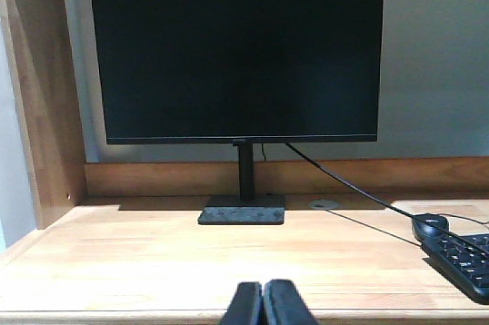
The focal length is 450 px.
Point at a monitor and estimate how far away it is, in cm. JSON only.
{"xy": [241, 73], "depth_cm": 85.6}
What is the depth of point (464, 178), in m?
1.052
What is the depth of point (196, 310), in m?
0.589
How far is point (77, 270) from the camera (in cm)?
70.5
